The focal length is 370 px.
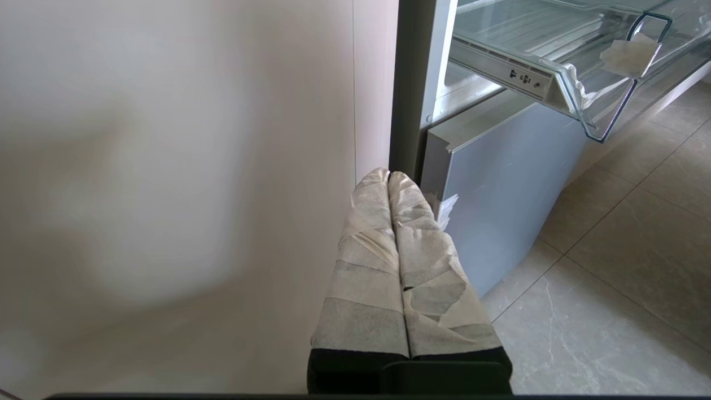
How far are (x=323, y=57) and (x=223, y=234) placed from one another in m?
0.234

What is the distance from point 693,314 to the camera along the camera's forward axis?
121.3 cm

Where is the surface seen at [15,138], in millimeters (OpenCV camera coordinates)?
(-242, -43, 262)

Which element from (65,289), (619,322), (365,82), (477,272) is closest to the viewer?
(65,289)

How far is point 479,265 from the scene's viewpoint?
3.132ft

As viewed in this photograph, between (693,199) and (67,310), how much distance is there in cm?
208.5

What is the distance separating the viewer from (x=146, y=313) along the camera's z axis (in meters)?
0.438

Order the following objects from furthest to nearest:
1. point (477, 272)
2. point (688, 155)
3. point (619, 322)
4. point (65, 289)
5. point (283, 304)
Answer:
point (688, 155), point (619, 322), point (477, 272), point (283, 304), point (65, 289)

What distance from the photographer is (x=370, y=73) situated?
444mm

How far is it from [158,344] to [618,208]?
5.622 ft

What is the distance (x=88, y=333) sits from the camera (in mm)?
402

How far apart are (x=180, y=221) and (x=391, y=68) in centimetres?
30.5

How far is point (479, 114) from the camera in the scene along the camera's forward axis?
579mm

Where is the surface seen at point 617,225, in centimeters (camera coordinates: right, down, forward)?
(103.6, 9.9, 147.3)

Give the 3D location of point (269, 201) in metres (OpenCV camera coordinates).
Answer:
(-0.109, 0.002, 0.461)

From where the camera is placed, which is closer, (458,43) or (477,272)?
(458,43)

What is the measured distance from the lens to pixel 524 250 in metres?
1.222

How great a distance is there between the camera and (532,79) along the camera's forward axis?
0.454 m

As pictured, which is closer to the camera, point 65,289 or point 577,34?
point 65,289

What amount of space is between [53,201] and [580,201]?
1.728 metres

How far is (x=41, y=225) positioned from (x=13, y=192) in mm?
38

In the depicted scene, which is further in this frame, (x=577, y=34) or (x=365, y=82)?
(x=577, y=34)

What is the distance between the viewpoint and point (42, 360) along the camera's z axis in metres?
0.384
